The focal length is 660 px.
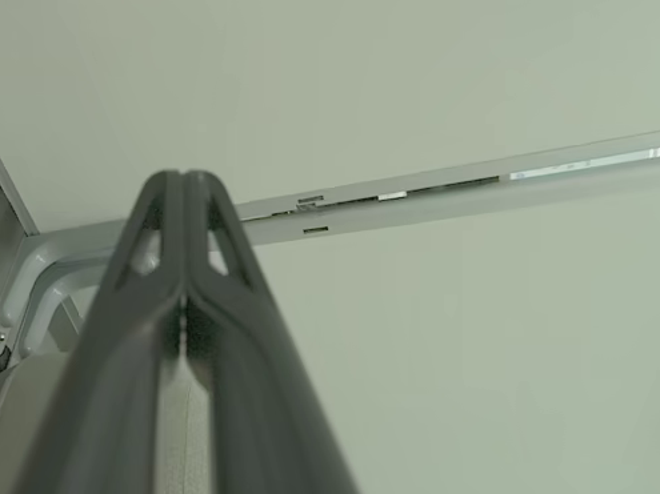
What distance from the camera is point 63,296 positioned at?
3.155ft

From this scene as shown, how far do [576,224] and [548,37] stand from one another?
29.3cm

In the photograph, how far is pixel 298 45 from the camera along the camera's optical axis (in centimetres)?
76.1

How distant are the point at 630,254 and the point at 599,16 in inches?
14.95

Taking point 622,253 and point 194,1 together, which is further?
point 622,253

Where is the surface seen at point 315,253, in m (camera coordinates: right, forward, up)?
(-0.023, 0.982, -0.008)

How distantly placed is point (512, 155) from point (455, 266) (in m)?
0.195

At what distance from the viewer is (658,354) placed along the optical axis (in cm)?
118.9

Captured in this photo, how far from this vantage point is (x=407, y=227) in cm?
96.6

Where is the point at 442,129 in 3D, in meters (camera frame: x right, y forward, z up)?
(0.137, 0.865, 0.149)

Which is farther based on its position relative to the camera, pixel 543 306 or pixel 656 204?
pixel 543 306

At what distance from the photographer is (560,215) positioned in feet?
3.203

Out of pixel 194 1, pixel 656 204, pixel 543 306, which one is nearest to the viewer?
pixel 194 1

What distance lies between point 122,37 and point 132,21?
25mm

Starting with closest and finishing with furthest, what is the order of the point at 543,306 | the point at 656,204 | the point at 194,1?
the point at 194,1, the point at 656,204, the point at 543,306

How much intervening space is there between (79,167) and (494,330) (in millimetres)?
682

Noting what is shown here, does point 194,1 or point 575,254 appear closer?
point 194,1

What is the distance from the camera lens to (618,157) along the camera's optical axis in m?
0.931

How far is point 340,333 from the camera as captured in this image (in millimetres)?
1100

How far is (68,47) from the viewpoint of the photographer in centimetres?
71.9

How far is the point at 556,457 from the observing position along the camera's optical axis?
1.368 meters

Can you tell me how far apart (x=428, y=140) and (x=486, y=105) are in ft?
0.257

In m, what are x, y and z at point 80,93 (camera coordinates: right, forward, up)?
(-0.305, 0.764, 0.189)
